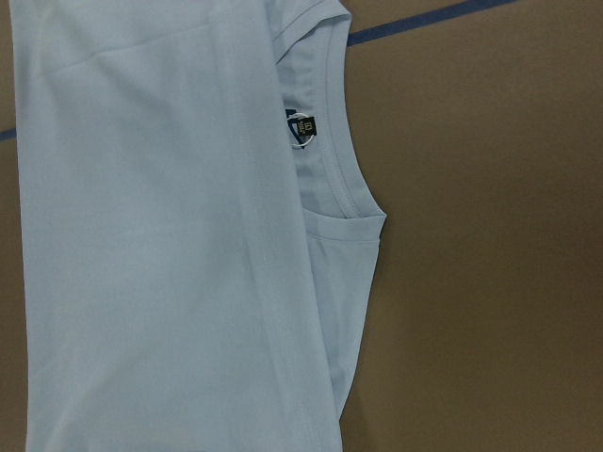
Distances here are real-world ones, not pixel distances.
<question>how far between the spot at pixel <356, 82> and the spot at pixel <516, 274>
Reply in plain English.</question>
<answer>Somewhere around 179 mm.</answer>
<question>Range to the spot at pixel <273, 29>? Reply in plain English.</question>
<answer>I'd say 359 mm.</answer>
<question>Distance between the spot at pixel <273, 29> and the spot at pixel <531, 188> please
Reply in plain English.</question>
<answer>It's about 234 mm.</answer>
